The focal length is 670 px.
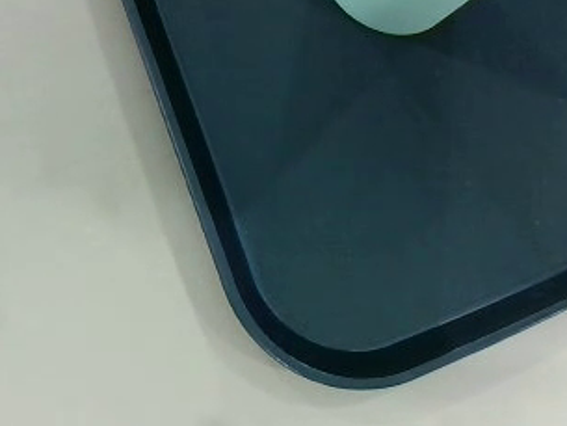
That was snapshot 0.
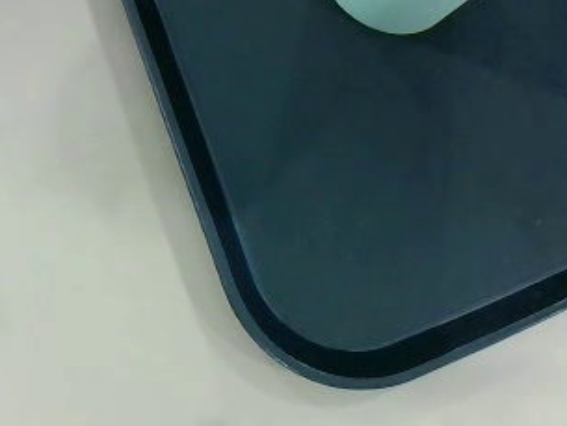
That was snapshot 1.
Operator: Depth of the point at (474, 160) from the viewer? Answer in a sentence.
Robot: The point at (474, 160) appears at a camera distance of 29.6 centimeters.
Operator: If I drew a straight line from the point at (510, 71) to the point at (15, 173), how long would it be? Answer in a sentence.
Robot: In the real scene, the point at (510, 71) and the point at (15, 173) are separated by 22.8 centimeters, point to point.
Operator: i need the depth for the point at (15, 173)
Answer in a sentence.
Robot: In this image, the depth of the point at (15, 173) is roughly 25.8 centimeters.
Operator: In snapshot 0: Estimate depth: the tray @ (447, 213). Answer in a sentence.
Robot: The z-distance from the camera to the tray @ (447, 213) is 29.0 centimeters.
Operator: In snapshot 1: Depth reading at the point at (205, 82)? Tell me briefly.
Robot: The camera depth at the point at (205, 82) is 27.5 centimeters.
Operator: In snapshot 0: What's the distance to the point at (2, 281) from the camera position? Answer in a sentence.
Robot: From the lens, the point at (2, 281) is about 25.2 centimeters away.
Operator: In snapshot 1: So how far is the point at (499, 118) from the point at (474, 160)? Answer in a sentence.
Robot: The straight-line distance between the point at (499, 118) and the point at (474, 160) is 2.6 centimeters.
